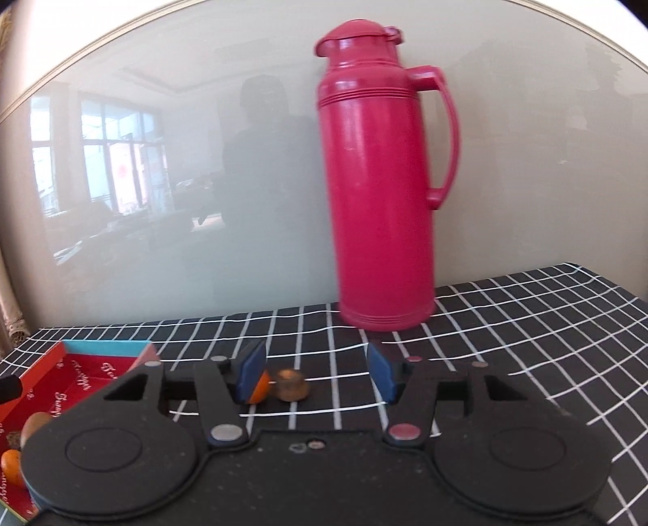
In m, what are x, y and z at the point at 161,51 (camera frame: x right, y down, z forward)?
(-0.260, -0.370, 0.345)

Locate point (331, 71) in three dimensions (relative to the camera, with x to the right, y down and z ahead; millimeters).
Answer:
(15, -236, 293)

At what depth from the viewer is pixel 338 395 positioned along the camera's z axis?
0.871ft

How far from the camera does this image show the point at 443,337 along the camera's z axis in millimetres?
324

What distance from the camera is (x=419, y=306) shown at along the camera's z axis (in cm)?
35.8

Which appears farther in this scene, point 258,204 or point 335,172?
point 258,204

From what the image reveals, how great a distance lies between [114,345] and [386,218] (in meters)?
0.34

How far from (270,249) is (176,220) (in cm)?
16.4

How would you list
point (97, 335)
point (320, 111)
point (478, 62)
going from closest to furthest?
point (320, 111) → point (478, 62) → point (97, 335)

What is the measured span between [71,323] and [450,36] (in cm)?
93.5

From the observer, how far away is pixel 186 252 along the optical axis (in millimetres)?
460

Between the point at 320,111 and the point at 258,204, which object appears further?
the point at 258,204

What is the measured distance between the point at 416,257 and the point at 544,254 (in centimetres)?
33.4

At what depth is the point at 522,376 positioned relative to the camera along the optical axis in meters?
0.23

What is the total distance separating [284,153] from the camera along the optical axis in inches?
16.28

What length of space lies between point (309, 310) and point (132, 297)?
33.8 cm

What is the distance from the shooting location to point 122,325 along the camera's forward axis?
44.5cm

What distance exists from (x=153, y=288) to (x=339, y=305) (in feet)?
1.09

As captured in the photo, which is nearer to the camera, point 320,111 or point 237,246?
point 320,111

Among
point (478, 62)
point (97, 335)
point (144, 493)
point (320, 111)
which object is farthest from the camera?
point (97, 335)

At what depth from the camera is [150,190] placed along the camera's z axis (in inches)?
16.80

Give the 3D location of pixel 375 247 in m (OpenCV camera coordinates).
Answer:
(0.065, -0.031, 0.337)

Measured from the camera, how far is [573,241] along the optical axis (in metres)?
0.44
